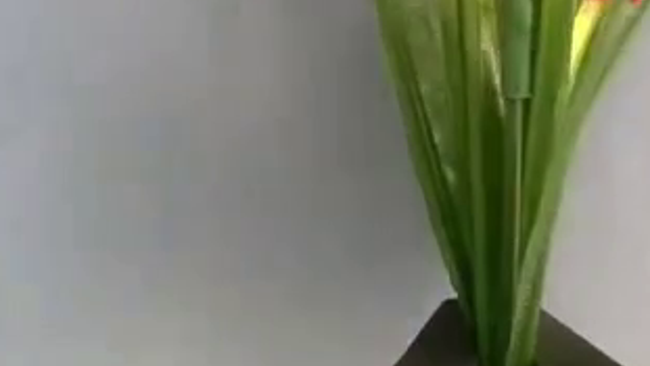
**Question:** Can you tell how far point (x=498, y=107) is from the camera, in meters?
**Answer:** About 0.090 meters

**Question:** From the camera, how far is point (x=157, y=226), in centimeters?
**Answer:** About 12.1 centimeters

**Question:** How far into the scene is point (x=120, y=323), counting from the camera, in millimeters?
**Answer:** About 122 millimeters

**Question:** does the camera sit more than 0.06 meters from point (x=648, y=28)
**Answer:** Yes

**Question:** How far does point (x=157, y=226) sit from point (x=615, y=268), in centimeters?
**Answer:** About 8.4 centimeters

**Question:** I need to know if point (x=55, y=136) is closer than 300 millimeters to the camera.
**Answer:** Yes

